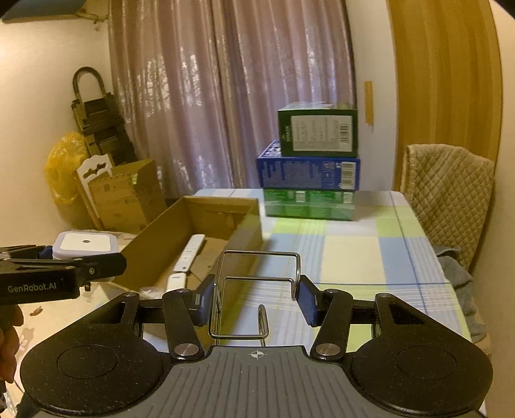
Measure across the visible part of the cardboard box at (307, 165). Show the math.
Actual size ≈ 27.7 cm
Edge pixels: (256, 163), (360, 168)
Size in the image = sqrt((360 - 256)^2 + (168 - 163)^2) = 104 px
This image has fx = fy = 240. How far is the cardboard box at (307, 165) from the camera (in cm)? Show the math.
Depth = focal length * actual size / size in the image = 240 * 27.7 / 104 = 63.9 cm
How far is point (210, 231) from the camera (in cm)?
65.9
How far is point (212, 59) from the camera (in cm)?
136.4
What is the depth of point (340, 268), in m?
0.51
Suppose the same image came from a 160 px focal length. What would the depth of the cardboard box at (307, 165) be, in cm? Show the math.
Depth = focal length * actual size / size in the image = 160 * 27.7 / 104 = 42.6 cm
